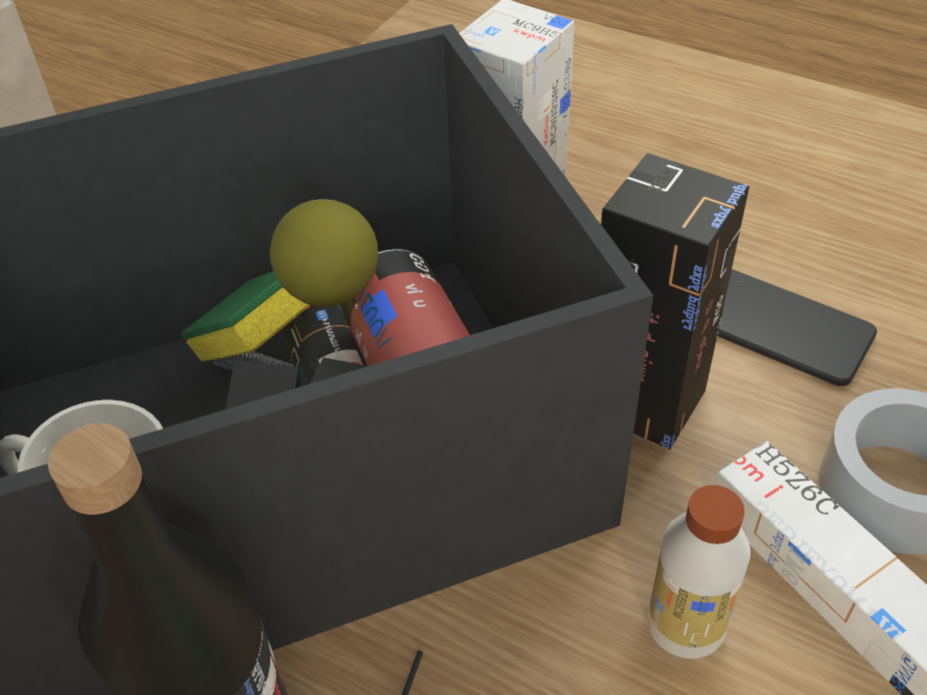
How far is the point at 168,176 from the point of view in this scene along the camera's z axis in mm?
731

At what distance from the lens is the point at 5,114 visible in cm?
218.4

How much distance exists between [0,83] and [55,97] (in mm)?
410

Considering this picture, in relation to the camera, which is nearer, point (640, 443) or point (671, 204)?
point (671, 204)

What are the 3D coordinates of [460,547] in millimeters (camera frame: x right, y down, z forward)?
(-2, 126, 654)

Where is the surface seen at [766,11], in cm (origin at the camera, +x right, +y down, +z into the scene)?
(79.1, -87.9, 272.1)

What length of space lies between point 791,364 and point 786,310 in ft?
0.181

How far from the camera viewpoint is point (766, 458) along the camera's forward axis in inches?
27.41

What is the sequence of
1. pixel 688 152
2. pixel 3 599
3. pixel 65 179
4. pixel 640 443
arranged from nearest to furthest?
1. pixel 3 599
2. pixel 65 179
3. pixel 640 443
4. pixel 688 152

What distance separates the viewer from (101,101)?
2.531 m

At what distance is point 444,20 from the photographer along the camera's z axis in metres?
1.168

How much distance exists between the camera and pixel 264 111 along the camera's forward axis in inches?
28.47

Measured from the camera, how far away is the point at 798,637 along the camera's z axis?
0.652 m

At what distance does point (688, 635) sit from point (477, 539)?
14.0 centimetres

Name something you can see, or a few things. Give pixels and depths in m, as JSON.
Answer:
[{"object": "box", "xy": [683, 276], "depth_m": 0.635}, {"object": "ball", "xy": [323, 253], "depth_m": 0.616}]

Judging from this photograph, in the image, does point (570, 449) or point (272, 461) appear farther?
point (570, 449)

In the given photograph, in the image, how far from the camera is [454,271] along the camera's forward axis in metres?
0.884

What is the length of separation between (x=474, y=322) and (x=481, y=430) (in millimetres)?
273
